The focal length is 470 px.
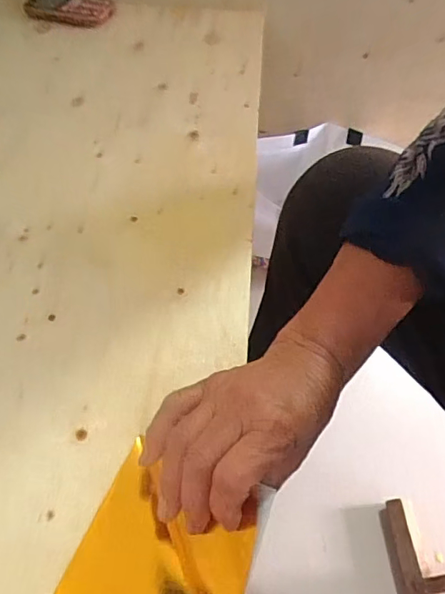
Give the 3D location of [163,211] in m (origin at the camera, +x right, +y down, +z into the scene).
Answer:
(-0.060, -0.086, 0.472)

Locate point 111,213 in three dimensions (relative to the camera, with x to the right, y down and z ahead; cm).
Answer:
(-11.0, -8.3, 46.8)

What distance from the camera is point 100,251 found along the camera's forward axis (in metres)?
0.44

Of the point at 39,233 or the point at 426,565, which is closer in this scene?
the point at 39,233

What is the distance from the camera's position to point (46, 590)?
0.28 m

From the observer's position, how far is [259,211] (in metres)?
0.81

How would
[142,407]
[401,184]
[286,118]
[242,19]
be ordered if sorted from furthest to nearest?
[286,118] > [242,19] > [142,407] > [401,184]

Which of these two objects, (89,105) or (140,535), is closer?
(140,535)

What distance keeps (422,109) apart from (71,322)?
81.8 cm

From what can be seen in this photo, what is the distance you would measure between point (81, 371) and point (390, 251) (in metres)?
0.25

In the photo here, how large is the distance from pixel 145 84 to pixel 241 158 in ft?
0.66

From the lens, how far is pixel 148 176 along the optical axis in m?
0.51

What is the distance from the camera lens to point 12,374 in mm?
367

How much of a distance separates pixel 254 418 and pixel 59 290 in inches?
8.92

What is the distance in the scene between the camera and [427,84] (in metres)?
0.86

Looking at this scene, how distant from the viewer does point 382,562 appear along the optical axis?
661mm

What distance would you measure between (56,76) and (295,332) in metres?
0.53

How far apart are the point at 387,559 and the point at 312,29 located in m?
0.87

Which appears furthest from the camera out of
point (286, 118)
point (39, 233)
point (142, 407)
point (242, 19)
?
point (286, 118)

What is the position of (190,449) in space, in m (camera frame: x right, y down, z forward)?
(-0.018, 0.086, 0.268)

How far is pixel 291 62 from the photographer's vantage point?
0.83 meters

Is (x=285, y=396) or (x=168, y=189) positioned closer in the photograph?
(x=285, y=396)

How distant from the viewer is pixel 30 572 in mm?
290
